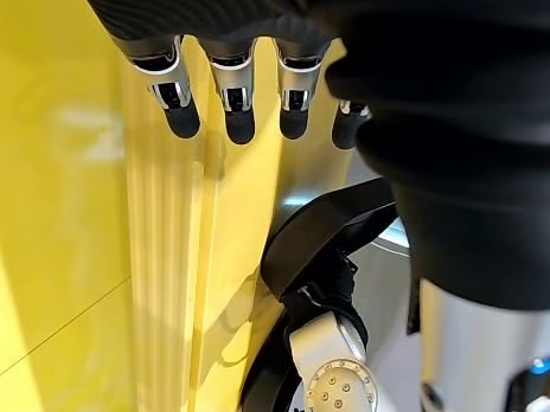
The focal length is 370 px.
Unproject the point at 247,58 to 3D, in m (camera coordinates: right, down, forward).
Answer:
(-0.010, -0.052, 0.132)

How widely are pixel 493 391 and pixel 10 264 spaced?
0.512 meters

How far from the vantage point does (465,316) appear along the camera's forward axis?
0.216 feet

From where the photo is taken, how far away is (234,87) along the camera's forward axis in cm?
14.4

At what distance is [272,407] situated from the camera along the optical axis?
39.0 centimetres

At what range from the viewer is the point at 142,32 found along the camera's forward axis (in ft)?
0.283

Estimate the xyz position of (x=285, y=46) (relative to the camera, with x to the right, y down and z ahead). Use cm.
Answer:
(0.3, -5.3, 12.6)

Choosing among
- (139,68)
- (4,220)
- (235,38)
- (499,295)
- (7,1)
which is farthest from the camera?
(4,220)

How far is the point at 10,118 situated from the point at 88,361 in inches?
17.91

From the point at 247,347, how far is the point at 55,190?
0.313 m

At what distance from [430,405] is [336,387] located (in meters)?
0.220

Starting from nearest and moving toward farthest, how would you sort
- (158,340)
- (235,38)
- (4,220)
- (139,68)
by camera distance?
(235,38) < (139,68) < (158,340) < (4,220)

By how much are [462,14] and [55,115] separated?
47.7 centimetres

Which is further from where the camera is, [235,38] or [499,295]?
[235,38]

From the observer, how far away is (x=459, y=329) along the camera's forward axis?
0.068 m

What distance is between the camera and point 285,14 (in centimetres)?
7.4

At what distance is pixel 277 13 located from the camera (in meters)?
0.075

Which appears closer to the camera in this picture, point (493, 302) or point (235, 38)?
point (493, 302)

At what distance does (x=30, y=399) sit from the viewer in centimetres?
52.9

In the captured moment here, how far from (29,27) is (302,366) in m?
0.415

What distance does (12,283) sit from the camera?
1.454ft

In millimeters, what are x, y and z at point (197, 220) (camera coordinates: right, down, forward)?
(-43, 8, 201)

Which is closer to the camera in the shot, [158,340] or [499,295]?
[499,295]
